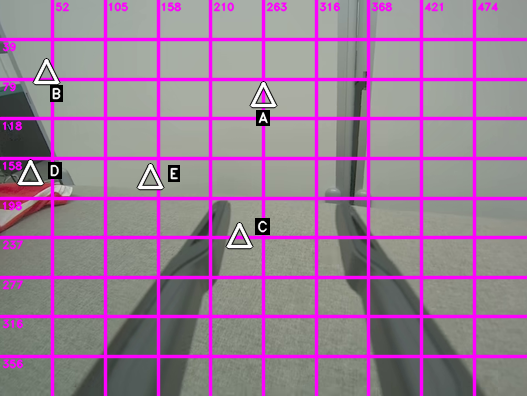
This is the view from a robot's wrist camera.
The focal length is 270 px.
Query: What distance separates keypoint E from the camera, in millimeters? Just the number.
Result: 858
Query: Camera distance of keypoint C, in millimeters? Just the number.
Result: 304
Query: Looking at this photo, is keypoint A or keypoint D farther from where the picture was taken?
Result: keypoint D
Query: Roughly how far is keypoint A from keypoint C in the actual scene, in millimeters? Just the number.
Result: 405
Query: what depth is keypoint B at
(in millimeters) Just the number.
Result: 806
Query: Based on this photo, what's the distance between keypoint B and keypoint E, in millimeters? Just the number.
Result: 422
